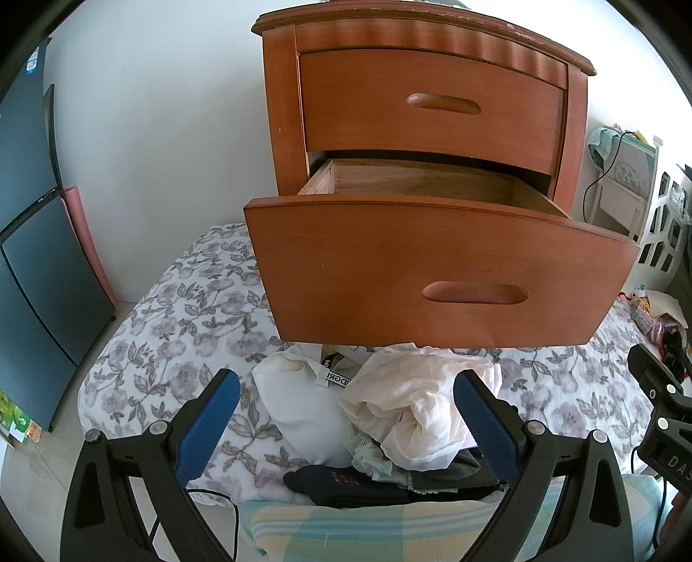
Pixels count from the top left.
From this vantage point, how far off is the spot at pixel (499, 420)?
6.7 centimeters
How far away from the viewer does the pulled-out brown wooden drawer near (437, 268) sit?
19.0 centimeters
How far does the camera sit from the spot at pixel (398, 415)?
19.9 centimeters
